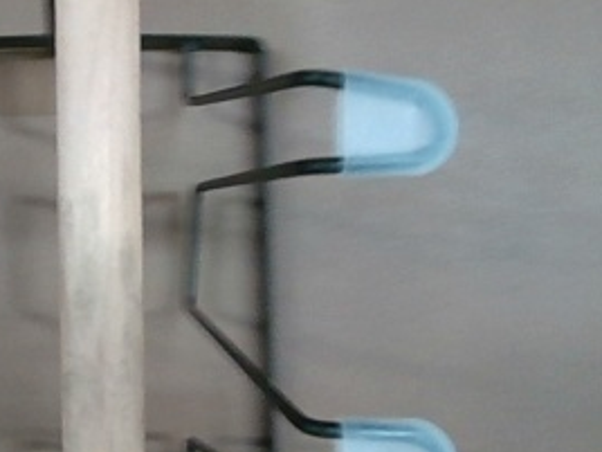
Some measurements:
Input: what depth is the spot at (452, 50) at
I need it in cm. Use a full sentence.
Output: The range from the camera to the spot at (452, 50) is 33.4 centimeters.
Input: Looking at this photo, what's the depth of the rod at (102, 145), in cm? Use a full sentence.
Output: In camera coordinates, the rod at (102, 145) has a depth of 13.0 centimeters.
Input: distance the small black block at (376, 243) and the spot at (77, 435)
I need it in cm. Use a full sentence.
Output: This photo doesn't show any small black block.
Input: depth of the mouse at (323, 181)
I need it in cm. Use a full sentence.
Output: I don't see a mouse.
